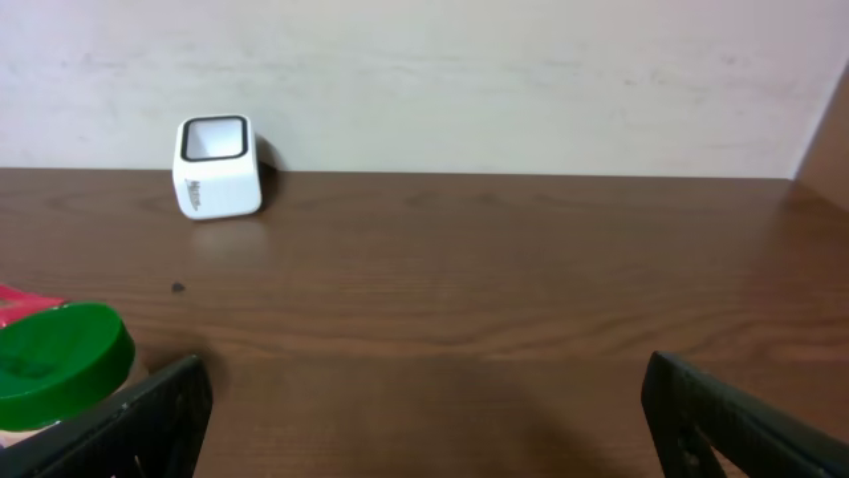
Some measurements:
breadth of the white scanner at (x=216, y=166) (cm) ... 9
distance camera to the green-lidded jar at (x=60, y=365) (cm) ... 20
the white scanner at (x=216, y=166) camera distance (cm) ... 47
